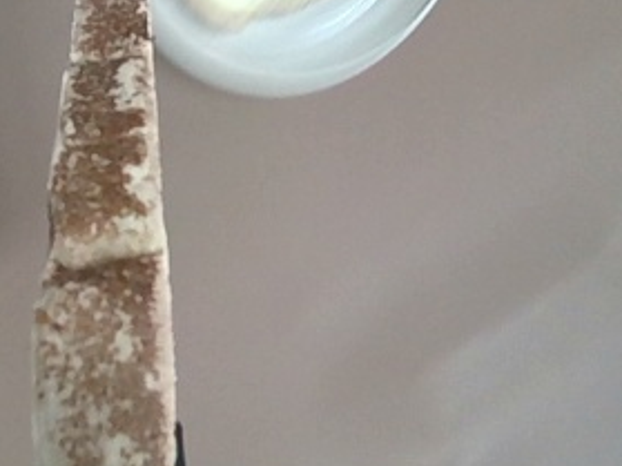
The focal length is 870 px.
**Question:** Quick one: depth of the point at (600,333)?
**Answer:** About 27.9 in.

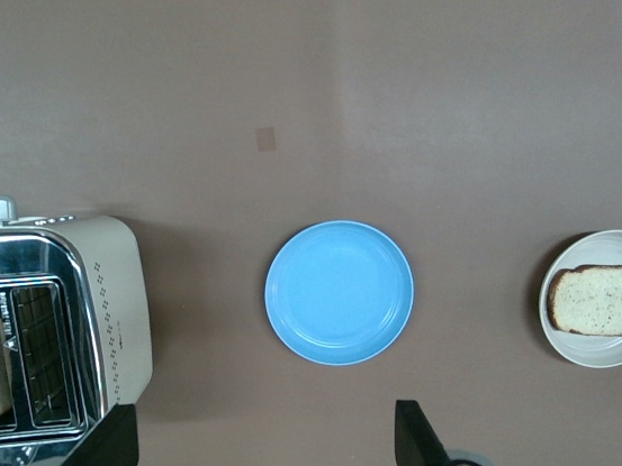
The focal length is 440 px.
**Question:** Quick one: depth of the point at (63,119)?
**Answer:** About 21.4 in.

